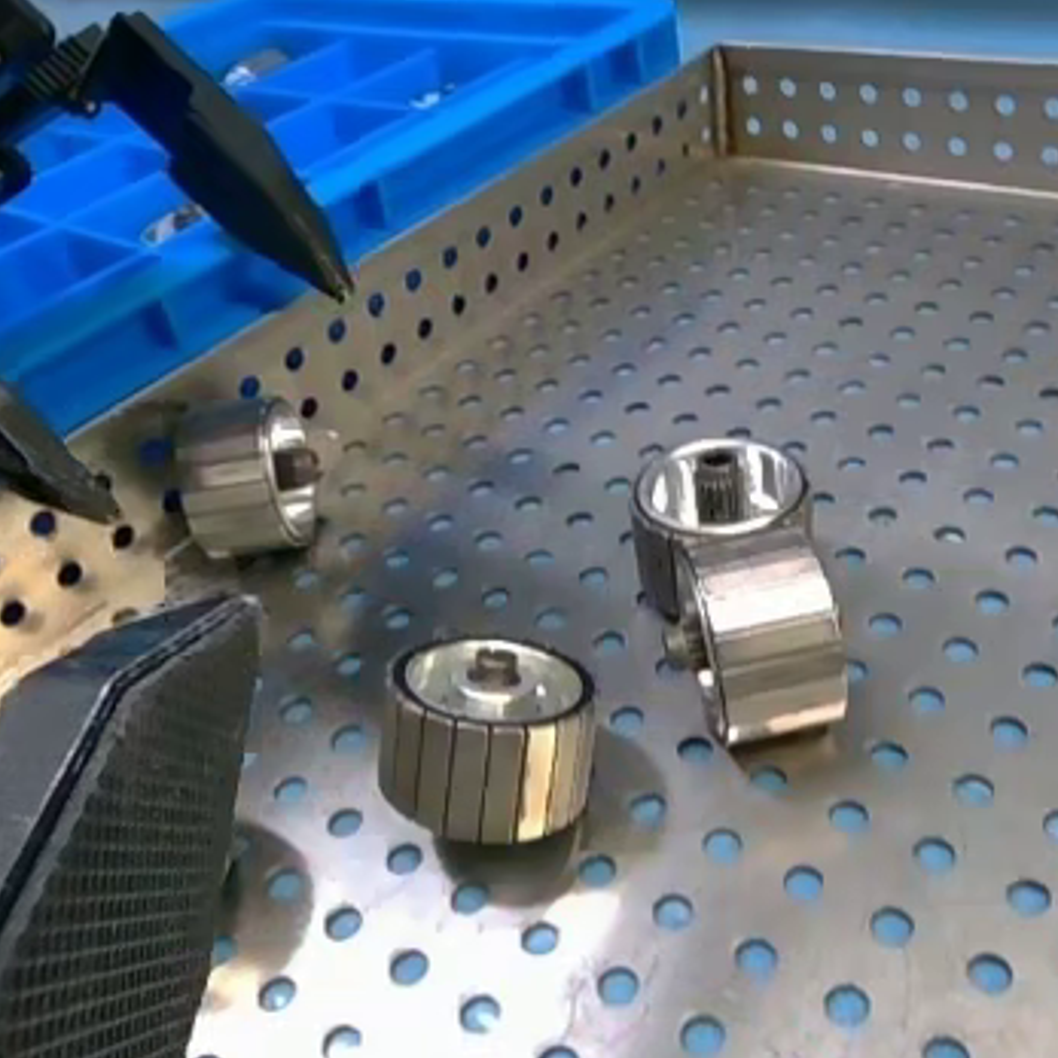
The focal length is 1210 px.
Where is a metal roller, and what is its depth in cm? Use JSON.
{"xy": [489, 721], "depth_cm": 18.8}
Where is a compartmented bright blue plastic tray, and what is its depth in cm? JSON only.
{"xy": [464, 99], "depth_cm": 35.0}
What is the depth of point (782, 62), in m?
0.404
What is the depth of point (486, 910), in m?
0.197
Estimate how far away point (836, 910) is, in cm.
18.8
